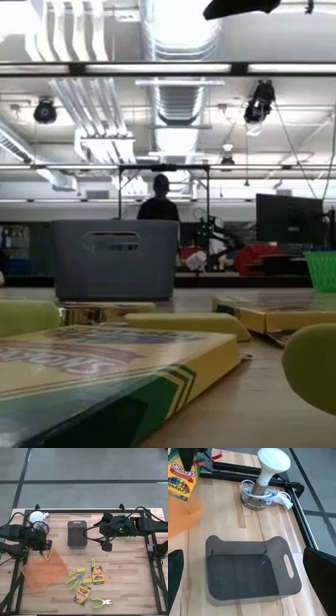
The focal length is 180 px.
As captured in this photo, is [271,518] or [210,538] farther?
[271,518]

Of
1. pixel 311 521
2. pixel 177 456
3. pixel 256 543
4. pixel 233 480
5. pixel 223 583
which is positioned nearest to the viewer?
pixel 177 456

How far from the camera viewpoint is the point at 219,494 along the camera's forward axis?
1.867ft

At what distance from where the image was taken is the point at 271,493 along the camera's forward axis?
1.924 ft

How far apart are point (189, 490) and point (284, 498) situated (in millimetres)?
336

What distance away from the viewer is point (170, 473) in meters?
0.364

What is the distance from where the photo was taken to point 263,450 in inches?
18.79

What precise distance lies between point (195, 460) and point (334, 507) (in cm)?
219.9

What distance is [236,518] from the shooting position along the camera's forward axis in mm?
538

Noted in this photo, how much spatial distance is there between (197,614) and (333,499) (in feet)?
7.723

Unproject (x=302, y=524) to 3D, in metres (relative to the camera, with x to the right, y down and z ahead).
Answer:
(0.158, -0.024, 0.595)

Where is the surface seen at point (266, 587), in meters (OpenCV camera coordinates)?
(0.034, 0.134, 0.446)

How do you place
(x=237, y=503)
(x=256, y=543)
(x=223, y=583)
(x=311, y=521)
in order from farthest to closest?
(x=311, y=521)
(x=237, y=503)
(x=256, y=543)
(x=223, y=583)

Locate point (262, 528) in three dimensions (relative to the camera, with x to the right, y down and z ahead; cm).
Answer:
(3.0, -1.1, 54.9)

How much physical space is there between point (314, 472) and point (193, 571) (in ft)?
8.424

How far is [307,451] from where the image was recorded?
2.873m

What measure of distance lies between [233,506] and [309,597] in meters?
0.328

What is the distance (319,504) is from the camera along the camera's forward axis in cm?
220.1

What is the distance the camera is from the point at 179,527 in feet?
1.401

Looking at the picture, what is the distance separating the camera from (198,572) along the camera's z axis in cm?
40.7

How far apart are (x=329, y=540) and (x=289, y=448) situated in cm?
160.7

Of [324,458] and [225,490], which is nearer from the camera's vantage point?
[225,490]

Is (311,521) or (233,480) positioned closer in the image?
(233,480)
